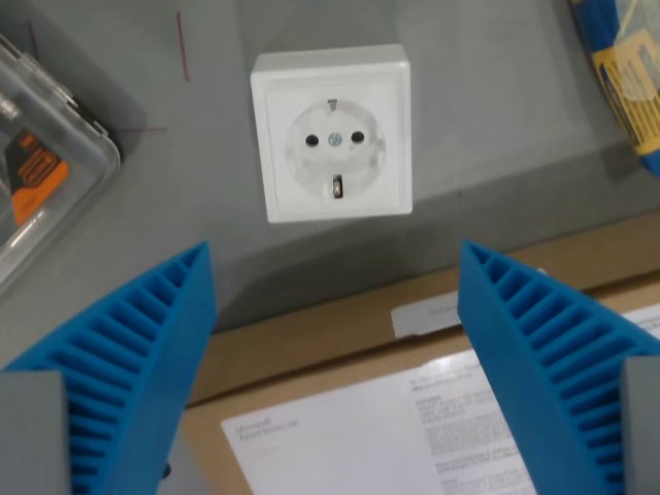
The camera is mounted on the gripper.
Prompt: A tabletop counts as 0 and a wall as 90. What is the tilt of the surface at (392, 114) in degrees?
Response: ~6°

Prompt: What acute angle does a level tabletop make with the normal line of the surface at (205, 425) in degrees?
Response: ~88°

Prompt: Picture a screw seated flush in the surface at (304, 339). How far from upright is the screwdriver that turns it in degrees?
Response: ~86°

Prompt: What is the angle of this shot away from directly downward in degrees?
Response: ~25°

